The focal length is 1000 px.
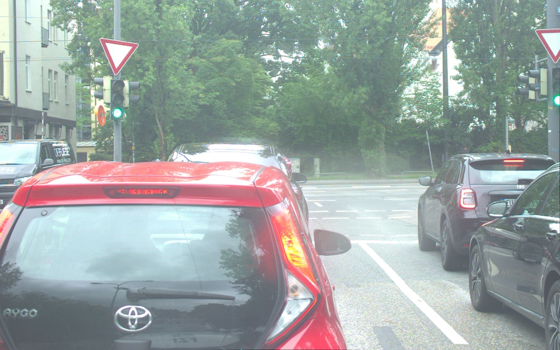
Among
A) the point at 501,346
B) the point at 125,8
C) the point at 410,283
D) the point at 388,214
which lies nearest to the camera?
the point at 501,346

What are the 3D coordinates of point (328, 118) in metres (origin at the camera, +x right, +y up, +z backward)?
(3.00, 3.12, -59.37)

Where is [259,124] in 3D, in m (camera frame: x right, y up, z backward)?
(-1.12, 2.80, -59.62)

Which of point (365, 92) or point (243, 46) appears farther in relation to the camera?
point (243, 46)

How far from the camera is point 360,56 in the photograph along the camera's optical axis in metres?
49.9

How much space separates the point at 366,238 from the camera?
692 inches

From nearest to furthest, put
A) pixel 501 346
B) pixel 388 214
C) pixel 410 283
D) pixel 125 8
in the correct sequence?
1. pixel 501 346
2. pixel 410 283
3. pixel 388 214
4. pixel 125 8

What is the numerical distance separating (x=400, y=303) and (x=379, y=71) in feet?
142

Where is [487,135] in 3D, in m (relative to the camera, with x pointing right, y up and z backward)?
(12.89, 2.21, -61.62)

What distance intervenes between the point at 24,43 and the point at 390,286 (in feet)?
172

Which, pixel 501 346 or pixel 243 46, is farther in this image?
pixel 243 46

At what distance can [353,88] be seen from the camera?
200ft

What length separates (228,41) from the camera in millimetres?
61585

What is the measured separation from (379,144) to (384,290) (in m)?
42.0

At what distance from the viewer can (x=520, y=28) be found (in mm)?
58639

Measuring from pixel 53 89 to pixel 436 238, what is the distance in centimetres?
5948

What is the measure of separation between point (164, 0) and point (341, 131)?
13.2 metres

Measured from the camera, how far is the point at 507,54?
5789 cm

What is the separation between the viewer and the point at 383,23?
52788 millimetres

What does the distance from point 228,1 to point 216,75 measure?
7.10 m

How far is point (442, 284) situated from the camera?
1196 cm

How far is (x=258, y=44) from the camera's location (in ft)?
221

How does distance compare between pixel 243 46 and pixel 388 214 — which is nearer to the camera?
pixel 388 214
